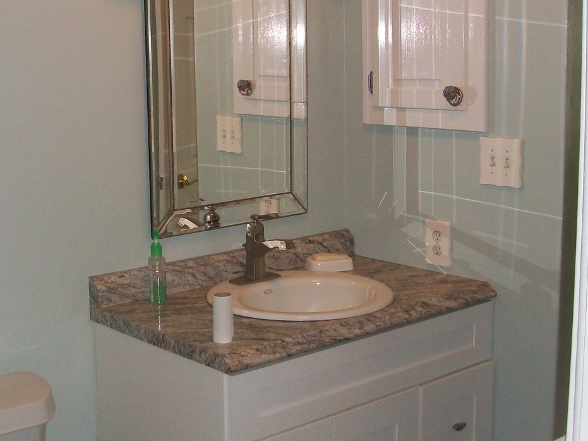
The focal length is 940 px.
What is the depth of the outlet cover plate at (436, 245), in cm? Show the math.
Opposite edges: (438, 219), (438, 266)
Real size: about 12.8 cm
Size in the image = 266 - 219 = 47 px
Depth = focal length * real size / size in the image = 940 * 12.8 / 47 = 256.0 cm
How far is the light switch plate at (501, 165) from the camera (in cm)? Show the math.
Opposite edges: (501, 137), (501, 186)
Real size: about 12.7 cm
Size in the image = 186 - 137 = 49 px
Depth = focal length * real size / size in the image = 940 * 12.7 / 49 = 243.6 cm
